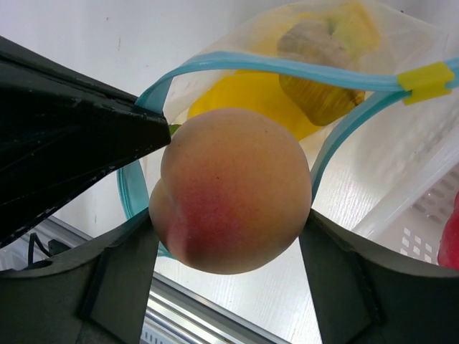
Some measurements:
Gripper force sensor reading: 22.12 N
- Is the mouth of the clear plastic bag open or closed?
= The mouth of the plastic bag is open.
- Please find the distance between the round orange-pink peach at (233, 189) and the gripper's fingertips. (Unit: cm) Round it. Leave out the unit.
= 5
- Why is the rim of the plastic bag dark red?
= The rim of the plastic bag is not dark red; it is light blue.
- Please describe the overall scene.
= Black gripper fingers surround a round, orange-pink peach in front of a clear plastic bag with a coloured rim. The bag contains yellow and brownish items and lies on a pale surface. Part of a white perforated container and a red object are visible at the right edge.
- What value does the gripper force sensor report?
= The gripper force sensor reports 22.12 N.
